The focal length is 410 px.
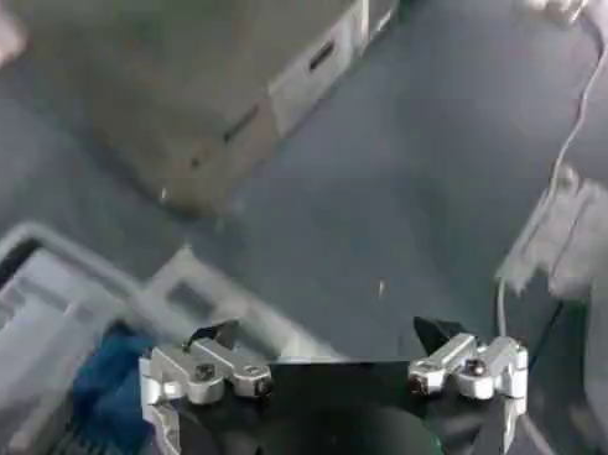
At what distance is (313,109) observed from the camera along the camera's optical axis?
0.744 metres

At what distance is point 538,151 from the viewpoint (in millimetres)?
638

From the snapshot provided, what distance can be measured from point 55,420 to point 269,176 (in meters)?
0.453

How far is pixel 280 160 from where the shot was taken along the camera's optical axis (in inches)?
27.55

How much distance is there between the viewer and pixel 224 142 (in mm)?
576

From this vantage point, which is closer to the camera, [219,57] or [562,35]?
[219,57]

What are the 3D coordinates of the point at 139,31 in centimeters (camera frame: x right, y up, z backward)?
(-16.6, 19.7, -41.5)

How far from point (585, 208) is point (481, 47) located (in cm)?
37.5

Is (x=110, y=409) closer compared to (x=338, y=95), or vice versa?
(x=110, y=409)

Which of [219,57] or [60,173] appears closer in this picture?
[219,57]

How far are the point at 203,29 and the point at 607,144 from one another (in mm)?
617

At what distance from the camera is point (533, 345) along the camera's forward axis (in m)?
0.501

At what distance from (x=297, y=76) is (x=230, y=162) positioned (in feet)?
0.549

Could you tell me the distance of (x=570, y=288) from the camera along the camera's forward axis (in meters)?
0.527

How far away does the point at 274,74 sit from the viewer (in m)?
0.585

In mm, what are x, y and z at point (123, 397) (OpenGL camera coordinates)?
(-225, -213, -509)

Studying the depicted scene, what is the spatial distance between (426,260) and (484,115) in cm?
29.2

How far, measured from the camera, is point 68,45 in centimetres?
37.5

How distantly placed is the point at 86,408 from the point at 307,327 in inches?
11.89

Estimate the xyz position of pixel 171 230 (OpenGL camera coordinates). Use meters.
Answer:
(-0.213, -0.005, -0.665)

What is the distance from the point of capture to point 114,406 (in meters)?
0.508
